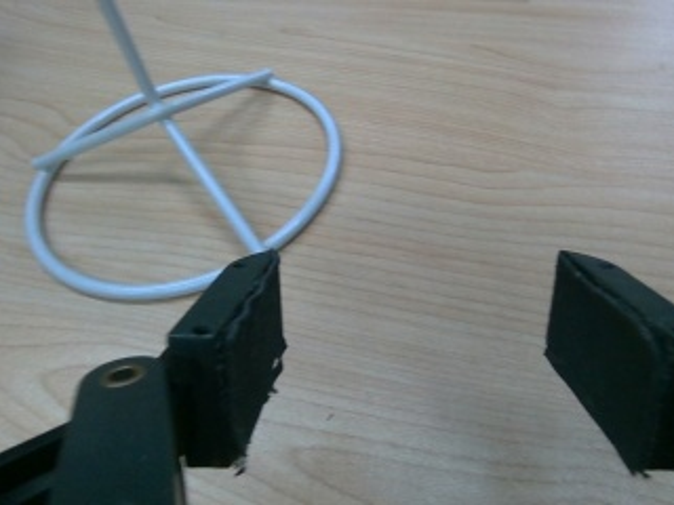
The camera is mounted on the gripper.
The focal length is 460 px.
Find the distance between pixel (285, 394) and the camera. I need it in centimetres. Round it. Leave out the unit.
14
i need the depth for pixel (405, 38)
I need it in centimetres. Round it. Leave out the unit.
25
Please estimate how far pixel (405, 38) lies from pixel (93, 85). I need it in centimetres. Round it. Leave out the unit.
17
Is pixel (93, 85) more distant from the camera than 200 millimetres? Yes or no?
yes
